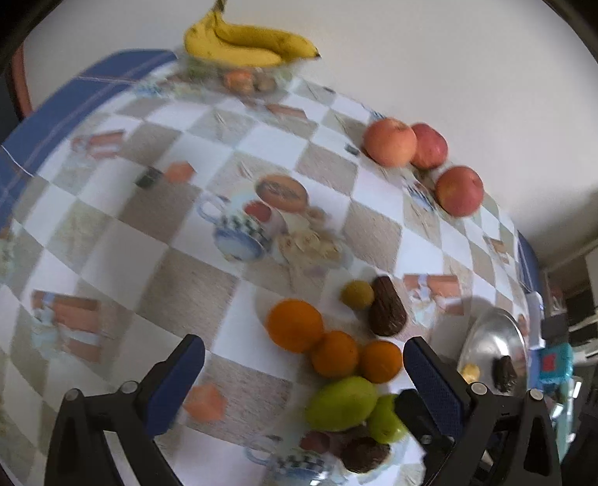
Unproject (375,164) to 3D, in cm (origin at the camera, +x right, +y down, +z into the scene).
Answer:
(10.1, -10.5, 29.4)

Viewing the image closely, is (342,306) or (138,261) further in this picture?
(342,306)

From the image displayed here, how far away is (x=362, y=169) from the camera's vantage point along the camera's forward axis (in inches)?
10.70

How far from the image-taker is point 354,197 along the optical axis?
24.6 cm

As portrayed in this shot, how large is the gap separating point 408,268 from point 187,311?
21.0 cm

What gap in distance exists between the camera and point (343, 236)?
0.732ft

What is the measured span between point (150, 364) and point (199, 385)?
39 millimetres

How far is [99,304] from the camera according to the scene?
134mm

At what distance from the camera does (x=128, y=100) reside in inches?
9.16

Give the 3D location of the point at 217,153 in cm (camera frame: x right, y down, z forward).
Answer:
(-8.3, -9.4, 22.5)

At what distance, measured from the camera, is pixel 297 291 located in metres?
0.19

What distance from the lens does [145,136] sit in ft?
0.69

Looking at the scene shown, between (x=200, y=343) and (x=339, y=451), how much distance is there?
0.480 ft

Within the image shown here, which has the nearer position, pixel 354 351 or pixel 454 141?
pixel 354 351

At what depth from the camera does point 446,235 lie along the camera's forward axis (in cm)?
27.2

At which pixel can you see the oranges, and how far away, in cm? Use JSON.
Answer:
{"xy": [335, 352], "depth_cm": 14.8}

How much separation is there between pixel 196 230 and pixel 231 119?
15.4 cm

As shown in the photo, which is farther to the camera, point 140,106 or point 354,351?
point 140,106
